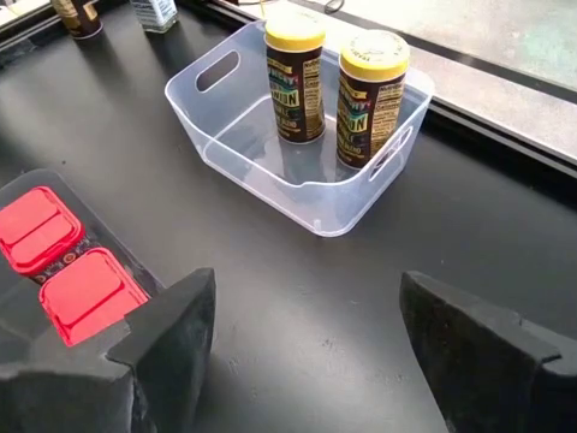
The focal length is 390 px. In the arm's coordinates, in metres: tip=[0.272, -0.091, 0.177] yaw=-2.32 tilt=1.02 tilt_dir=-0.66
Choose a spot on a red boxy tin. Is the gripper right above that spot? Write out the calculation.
Red boxy tin: at (88, 296)
Going straight down, the gripper lands at: (328, 415)
Error right in the image ≈ -0.131 m
Error up in the image ≈ 0.049 m
Image right, in the arm's axes = (cos(yaw), sin(yaw)) = (cos(-2.32), sin(-2.32)) = (-0.681, -0.732)
Image up, in the arm's axes = (-sin(yaw), cos(yaw)) = (0.732, -0.681)
Move = error right × image right + error up × image up = -0.131 × (-0.681, -0.732) + 0.049 × (0.732, -0.681) = (0.125, 0.063) m
New position = tip + move = (0.272, -0.091) + (0.125, 0.063) = (0.397, -0.028) m
Distance to move = √(0.125² + 0.063²) = 0.140 m
Lined up (within 0.02 m)? 0.140 ≥ 0.02, so no
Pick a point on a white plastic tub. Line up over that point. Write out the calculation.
White plastic tub: at (322, 193)
Going straight down, the gripper lands at: (328, 415)
Error right in the image ≈ 0.009 m
Error up in the image ≈ 0.126 m
Image right, in the arm's axes = (cos(yaw), sin(yaw)) = (cos(-2.32), sin(-2.32)) = (-0.681, -0.732)
Image up, in the arm's axes = (-sin(yaw), cos(yaw)) = (0.732, -0.681)
Move = error right × image right + error up × image up = 0.009 × (-0.681, -0.732) + 0.126 × (0.732, -0.681) = (0.086, -0.092) m
New position = tip + move = (0.272, -0.091) + (0.086, -0.092) = (0.358, -0.183) m
Distance to move = √(0.086² + (-0.092)²) = 0.126 m
Lined up before the move (within 0.02 m)? 0.126 ≥ 0.02, so no
